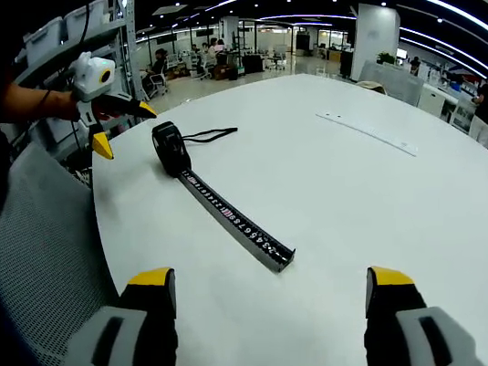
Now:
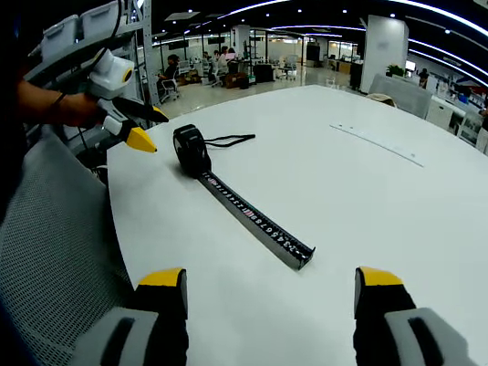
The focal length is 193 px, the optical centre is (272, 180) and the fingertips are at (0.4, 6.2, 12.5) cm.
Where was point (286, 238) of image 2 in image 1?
[266, 239]
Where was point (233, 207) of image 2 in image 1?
[211, 207]
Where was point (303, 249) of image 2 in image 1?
[283, 251]
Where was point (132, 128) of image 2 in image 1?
[95, 134]
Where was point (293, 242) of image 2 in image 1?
[272, 243]
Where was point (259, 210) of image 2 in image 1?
[237, 209]
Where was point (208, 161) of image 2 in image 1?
[187, 158]
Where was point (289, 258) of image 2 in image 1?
[268, 261]
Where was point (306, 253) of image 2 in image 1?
[286, 255]
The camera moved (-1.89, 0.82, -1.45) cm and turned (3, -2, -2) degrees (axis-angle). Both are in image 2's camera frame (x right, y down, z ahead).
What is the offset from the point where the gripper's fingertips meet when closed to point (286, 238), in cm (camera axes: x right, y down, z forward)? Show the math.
Same point in image 1: (266, 239)
Lens distortion: small
Without the rotation = (266, 239) rotated by (-3, 2, 2) degrees = (270, 250)
Parallax in x = 270 - 286 = -16 px
Pixels from centre = 270 - 272 = -2 px
Depth = (focal length × move right - pixels from centre × move ahead) / parallax = (193 × (-1.89) - (-2) × (-1.45)) / (-16) = (-364.77 - 2.9) / (-16) = -367.67 / (-16) = 23.0 cm
Right of the camera ≈ 1.8 cm
Down from the camera ≈ 7.2 cm
From the fingertips = (right, down, depth) - fingertips = (1.8, 7.2, 23.0) - (0.4, 6.2, 12.5) = (1.4, 1.0, 10.5) cm
Between the fingers? no
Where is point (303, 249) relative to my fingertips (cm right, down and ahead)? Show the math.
Same point in image 1: (283, 251)
Lens distortion: small
Without the rotation = (283, 251) rotated by (-3, 2, 2) degrees = (287, 263)
Parallax in x = 287 - 303 = -16 px
Pixels from centre = 287 - 272 = 15 px
Depth = (focal length × move right - pixels from centre × move ahead) / parallax = (193 × (-1.89) - 15 × (-1.45)) / (-16) = (-364.77 - (-21.75)) / (-16) = -343.02 / (-16) = 21.4 cm
Right of the camera ≈ 3.6 cm
Down from the camera ≈ 8.1 cm
From the fingertips = (right, down, depth) - fingertips = (3.6, 8.1, 21.4) - (0.4, 6.2, 12.5) = (3.2, 1.9, 8.9) cm
Between the fingers? no
